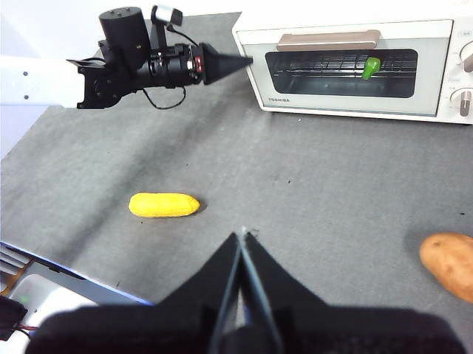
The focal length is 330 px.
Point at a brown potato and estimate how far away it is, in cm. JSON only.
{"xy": [451, 265], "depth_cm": 36.9}
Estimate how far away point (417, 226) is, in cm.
45.5
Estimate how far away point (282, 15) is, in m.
0.481
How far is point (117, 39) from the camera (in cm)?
46.6
